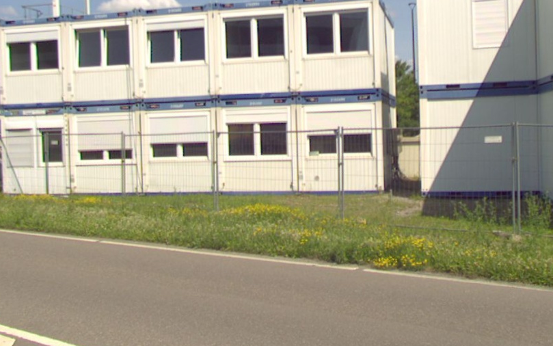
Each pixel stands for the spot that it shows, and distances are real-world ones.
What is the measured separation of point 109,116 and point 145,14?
10.7 feet

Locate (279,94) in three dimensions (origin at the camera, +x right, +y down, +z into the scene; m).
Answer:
(0.07, -2.22, 19.67)

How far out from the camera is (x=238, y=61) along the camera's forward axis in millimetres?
19972

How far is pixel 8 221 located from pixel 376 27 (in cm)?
1107

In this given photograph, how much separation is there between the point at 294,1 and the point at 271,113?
3196 millimetres

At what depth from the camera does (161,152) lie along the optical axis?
22.0 meters

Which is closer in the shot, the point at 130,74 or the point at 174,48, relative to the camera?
the point at 130,74

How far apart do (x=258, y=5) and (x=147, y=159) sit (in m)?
5.65

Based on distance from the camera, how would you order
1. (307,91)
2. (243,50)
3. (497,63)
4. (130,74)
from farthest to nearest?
(243,50)
(130,74)
(307,91)
(497,63)

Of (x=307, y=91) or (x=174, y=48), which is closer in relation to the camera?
(x=307, y=91)

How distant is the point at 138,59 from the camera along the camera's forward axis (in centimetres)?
2065

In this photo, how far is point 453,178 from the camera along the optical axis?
18.2m

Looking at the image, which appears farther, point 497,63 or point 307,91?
point 307,91

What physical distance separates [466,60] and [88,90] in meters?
11.4

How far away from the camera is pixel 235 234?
9.78 metres

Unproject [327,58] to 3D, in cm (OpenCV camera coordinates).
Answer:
(147, -318, 1930)

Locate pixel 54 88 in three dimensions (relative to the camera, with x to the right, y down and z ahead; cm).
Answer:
(-702, -261, 2141)

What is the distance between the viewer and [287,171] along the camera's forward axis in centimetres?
1979

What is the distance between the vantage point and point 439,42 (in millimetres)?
17971

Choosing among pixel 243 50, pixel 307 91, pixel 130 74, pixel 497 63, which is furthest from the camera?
pixel 243 50

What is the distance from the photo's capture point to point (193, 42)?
2504 cm

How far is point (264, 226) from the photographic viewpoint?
10.5 meters

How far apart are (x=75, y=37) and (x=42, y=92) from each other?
6.60 ft
